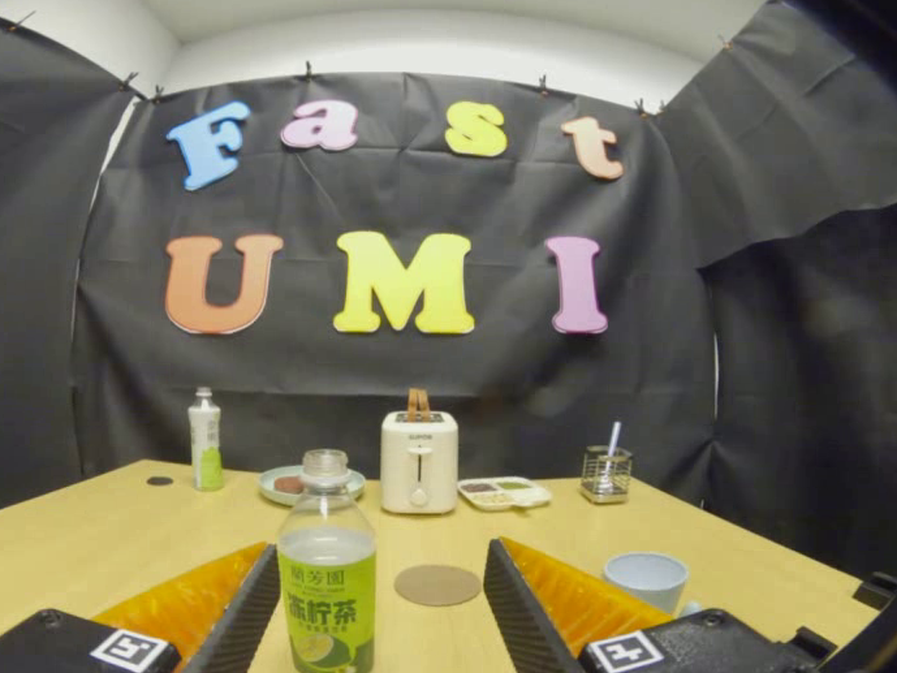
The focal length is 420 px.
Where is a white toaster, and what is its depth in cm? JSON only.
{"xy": [415, 443], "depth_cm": 63.8}
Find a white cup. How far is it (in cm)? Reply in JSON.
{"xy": [647, 573], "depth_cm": 25.8}
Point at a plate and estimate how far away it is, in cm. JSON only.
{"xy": [283, 469], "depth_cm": 78.3}
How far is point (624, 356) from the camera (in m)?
0.99
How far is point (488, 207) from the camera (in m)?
1.01
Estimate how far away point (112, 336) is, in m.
0.86
